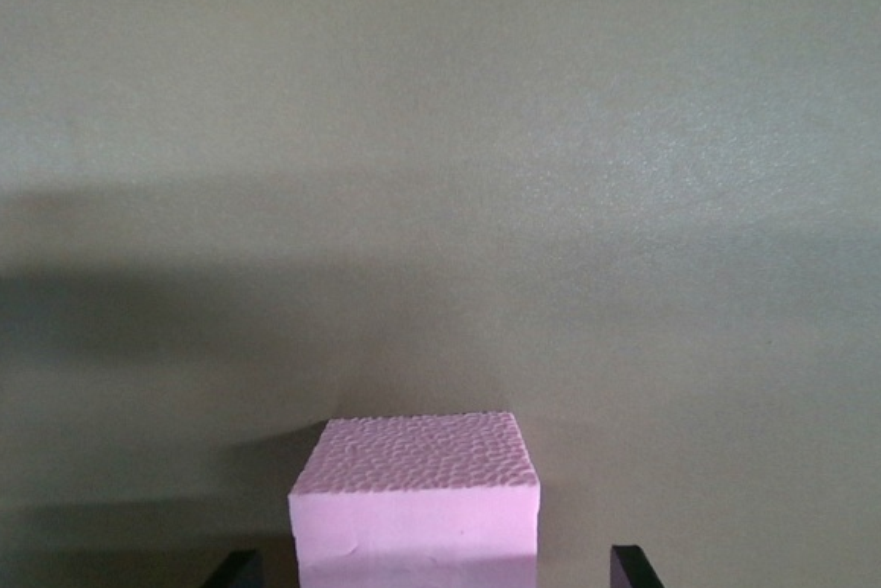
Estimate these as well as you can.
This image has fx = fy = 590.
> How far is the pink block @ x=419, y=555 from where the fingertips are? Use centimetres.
3.0 centimetres.
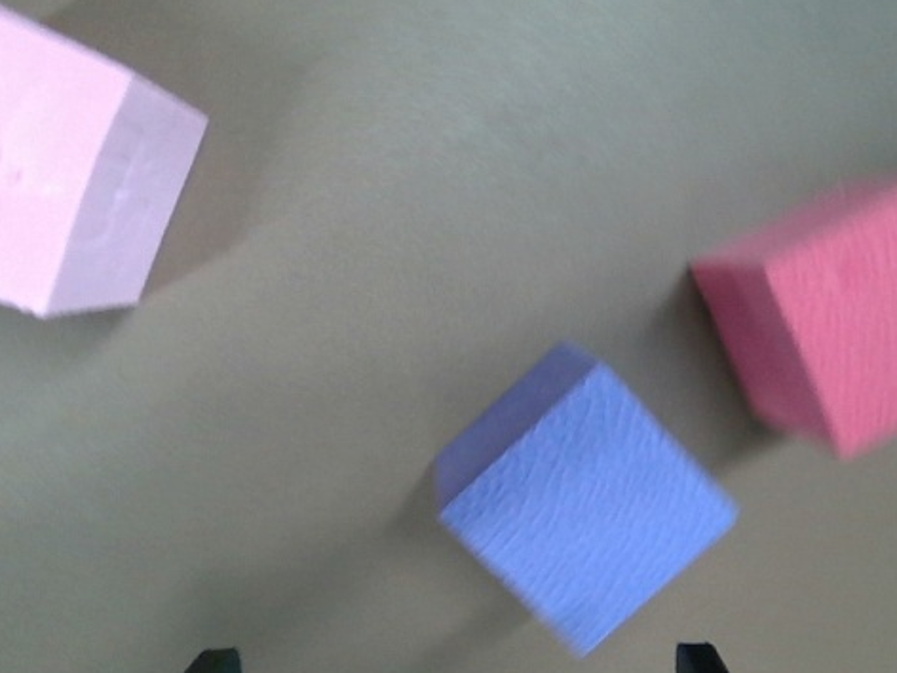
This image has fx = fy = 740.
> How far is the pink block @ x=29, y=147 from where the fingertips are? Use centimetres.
15.6 centimetres.
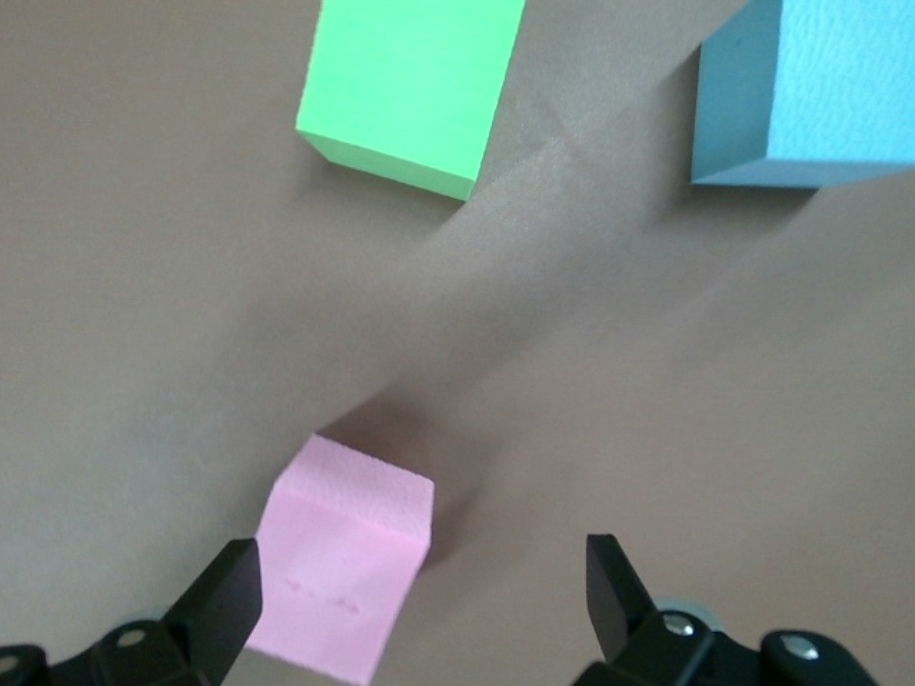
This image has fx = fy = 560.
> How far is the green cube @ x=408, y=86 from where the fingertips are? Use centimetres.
14.2 centimetres.
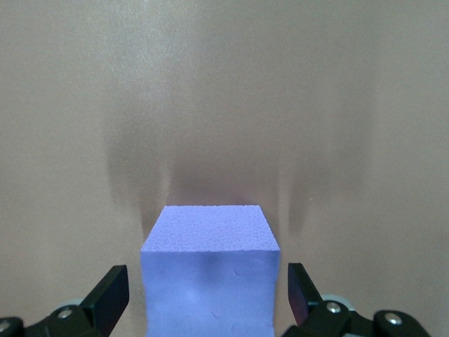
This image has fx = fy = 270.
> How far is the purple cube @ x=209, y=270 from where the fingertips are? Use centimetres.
5.0 centimetres.
